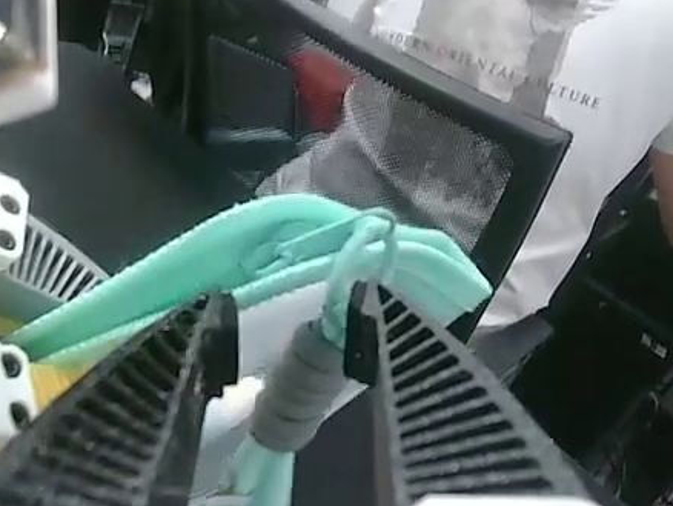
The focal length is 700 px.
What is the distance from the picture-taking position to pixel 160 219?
0.530 m

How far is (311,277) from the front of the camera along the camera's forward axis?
0.161 metres

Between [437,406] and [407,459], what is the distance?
0.011m

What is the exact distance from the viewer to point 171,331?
12.1 cm

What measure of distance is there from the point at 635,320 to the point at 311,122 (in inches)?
40.38

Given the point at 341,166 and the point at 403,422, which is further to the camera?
the point at 341,166

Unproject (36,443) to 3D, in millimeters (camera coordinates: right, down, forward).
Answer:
(-40, 26, 94)

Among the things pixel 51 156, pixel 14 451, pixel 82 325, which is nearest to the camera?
pixel 14 451

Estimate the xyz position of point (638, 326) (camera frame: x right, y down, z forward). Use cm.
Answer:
(59.9, 14.5, 144.9)

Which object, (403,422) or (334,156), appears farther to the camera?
(334,156)

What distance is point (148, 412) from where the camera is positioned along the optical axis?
0.103 m

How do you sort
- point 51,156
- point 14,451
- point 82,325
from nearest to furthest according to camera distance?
point 14,451 → point 82,325 → point 51,156

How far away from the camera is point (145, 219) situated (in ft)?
1.708

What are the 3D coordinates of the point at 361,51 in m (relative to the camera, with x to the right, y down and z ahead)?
(0.022, -0.169, 0.580)

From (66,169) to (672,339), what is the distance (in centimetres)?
127.0

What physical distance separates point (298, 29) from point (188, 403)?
54.7 centimetres

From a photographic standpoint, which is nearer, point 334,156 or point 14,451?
point 14,451

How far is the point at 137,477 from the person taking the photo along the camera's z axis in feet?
0.306

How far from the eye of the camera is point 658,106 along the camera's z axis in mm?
700

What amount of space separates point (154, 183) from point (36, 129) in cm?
10.7

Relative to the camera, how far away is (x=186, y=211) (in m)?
0.553

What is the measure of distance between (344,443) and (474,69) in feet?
1.459

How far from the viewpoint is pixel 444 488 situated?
0.089m
